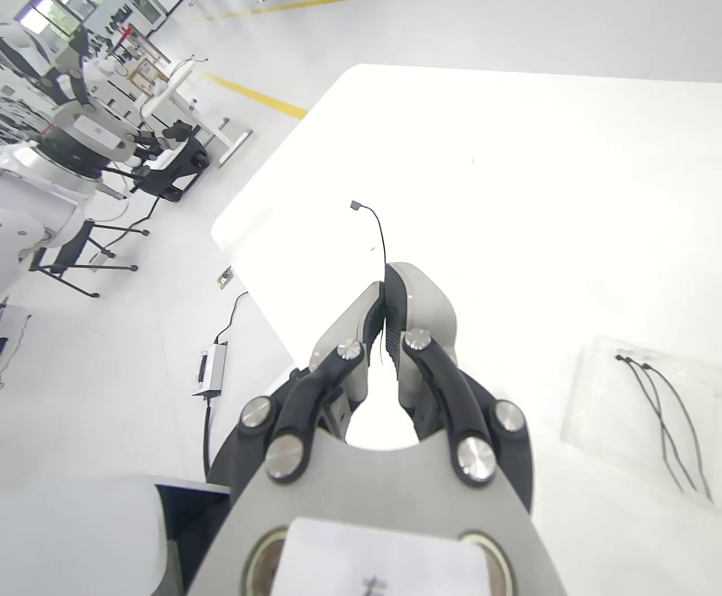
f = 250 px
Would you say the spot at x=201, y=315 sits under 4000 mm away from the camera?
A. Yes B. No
A.
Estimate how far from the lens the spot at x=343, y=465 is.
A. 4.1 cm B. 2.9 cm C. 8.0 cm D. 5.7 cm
D.
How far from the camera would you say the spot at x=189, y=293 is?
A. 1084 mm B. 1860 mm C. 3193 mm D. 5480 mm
B.
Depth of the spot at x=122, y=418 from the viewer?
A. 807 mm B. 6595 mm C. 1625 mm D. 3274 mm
C.
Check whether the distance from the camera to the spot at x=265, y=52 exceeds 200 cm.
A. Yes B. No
A.
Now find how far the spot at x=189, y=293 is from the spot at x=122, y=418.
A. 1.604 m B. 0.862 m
B.
